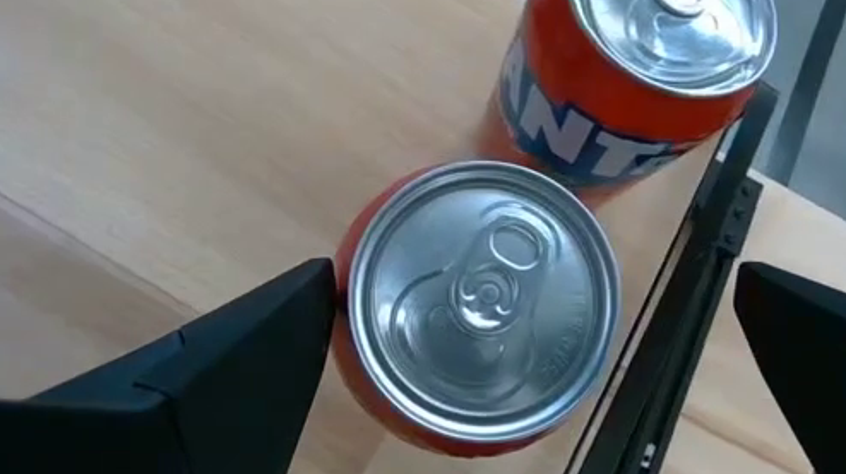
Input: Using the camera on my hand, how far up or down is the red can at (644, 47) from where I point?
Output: up 4.1cm
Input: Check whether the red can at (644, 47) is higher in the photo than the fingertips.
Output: yes
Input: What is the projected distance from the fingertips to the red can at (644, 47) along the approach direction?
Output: 3.7cm
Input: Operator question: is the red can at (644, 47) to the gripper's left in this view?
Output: no
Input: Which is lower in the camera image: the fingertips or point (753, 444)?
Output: point (753, 444)
